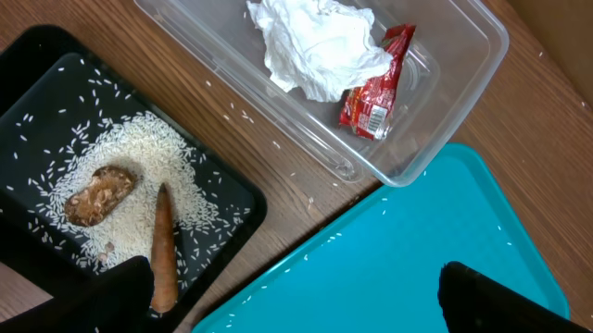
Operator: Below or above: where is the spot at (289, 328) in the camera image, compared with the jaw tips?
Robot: below
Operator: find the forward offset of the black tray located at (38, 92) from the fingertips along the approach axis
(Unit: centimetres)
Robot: 22.3 centimetres
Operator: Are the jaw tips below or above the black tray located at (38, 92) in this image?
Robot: below
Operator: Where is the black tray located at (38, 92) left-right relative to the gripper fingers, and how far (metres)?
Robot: left by 0.254 metres
